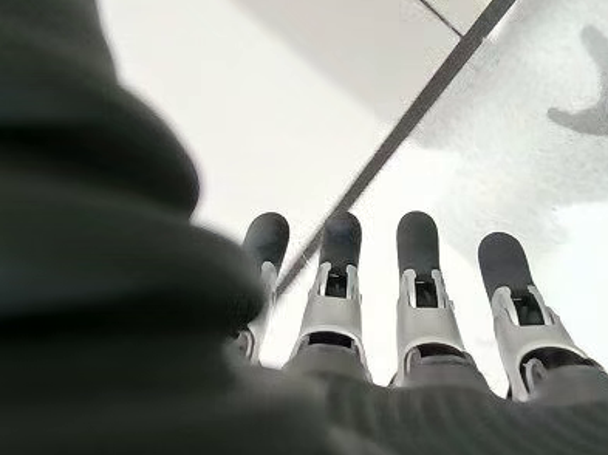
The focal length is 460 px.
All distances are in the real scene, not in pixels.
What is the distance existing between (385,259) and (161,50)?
405mm

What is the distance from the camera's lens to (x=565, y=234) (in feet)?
1.566

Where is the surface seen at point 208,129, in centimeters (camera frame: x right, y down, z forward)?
(-7.1, -7.3, 34.4)

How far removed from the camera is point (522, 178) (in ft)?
1.634

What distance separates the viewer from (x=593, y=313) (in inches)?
18.33

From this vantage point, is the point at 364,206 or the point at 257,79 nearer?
the point at 257,79

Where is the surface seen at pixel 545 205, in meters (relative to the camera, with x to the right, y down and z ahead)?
(0.266, -0.025, 0.486)

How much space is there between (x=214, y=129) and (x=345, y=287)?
0.817 ft

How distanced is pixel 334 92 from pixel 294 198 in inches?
5.15

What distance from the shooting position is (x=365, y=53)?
38.8cm

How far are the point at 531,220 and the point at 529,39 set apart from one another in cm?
19.8

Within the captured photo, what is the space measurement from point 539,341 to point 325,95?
1.113ft

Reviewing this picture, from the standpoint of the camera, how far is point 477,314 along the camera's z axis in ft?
1.765

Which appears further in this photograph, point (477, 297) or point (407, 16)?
point (477, 297)

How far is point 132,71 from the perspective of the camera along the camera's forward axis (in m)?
0.278

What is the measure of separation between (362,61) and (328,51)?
0.047m

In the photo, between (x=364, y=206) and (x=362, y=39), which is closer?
(x=362, y=39)

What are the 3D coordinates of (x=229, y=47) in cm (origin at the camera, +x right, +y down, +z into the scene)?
(-4.9, -11.9, 30.5)

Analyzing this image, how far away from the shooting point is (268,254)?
4.71 inches

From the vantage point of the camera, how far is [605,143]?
449mm

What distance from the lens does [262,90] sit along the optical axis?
34.9cm
